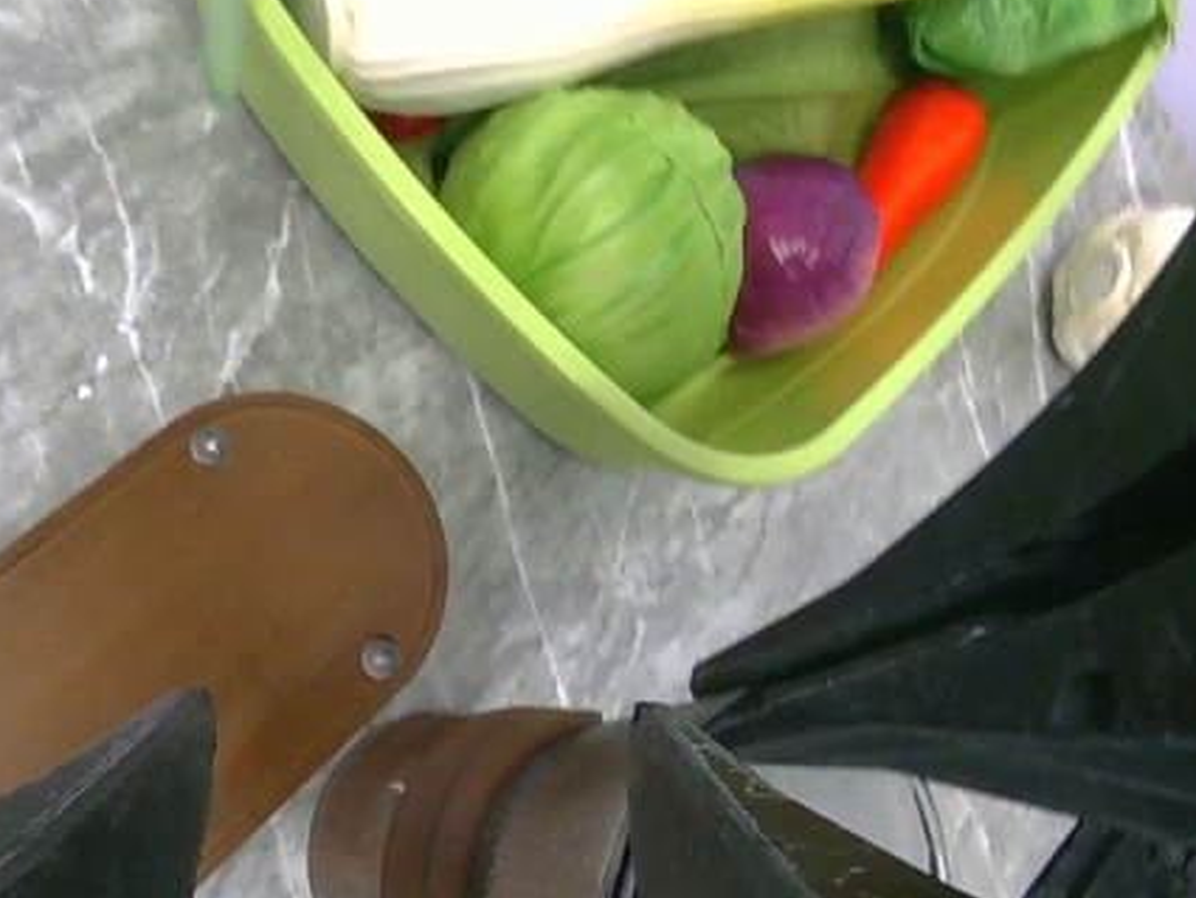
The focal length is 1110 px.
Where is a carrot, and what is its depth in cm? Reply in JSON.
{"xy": [927, 142], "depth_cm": 42.5}
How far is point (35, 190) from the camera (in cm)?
33.0
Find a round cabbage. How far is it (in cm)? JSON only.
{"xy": [600, 198], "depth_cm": 29.0}
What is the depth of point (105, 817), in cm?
10.6
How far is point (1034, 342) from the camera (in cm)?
49.1
